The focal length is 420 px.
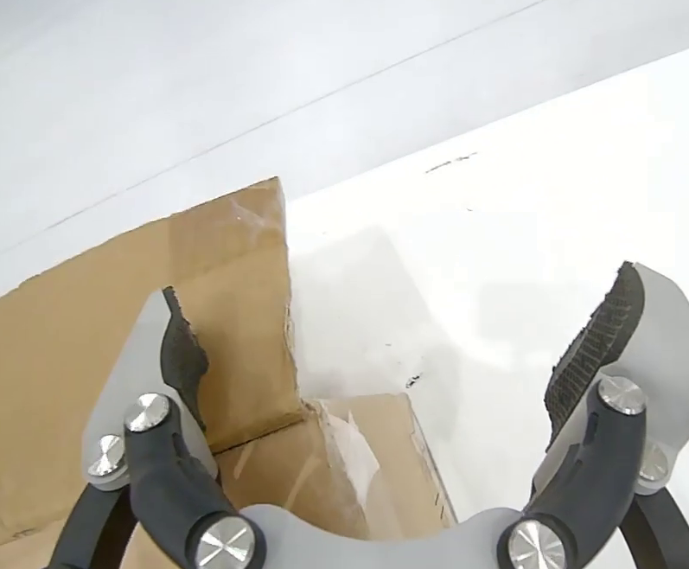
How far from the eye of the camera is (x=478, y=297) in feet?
0.808

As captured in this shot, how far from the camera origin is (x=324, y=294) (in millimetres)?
278

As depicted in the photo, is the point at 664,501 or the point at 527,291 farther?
the point at 527,291

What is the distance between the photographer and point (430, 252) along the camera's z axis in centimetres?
26.2

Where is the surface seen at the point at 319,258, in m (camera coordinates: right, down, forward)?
(-0.021, -0.019, 0.286)

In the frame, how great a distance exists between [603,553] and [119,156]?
4.753ft

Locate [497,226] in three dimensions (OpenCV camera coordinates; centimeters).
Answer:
(9.3, -3.8, 25.2)

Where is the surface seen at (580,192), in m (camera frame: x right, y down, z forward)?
(0.146, -0.059, 0.239)

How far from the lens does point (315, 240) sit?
29.0 cm

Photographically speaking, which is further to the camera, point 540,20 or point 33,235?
point 33,235

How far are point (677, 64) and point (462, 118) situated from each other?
0.781 m

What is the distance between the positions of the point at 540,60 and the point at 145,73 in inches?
46.66

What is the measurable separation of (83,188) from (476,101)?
1.162 metres

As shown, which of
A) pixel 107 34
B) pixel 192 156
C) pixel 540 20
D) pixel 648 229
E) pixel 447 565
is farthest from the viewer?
pixel 107 34

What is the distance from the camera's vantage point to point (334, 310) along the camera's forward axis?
10.77 inches

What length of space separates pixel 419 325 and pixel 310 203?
0.385 feet

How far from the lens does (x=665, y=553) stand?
6.5 cm

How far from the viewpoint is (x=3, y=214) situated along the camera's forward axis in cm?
138.7

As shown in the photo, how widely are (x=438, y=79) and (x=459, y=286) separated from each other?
946mm

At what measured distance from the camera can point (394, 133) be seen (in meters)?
1.020

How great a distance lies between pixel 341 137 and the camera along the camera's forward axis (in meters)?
1.066

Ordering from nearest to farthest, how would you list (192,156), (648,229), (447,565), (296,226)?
(447,565), (648,229), (296,226), (192,156)

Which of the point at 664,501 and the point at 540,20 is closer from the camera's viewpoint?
the point at 664,501
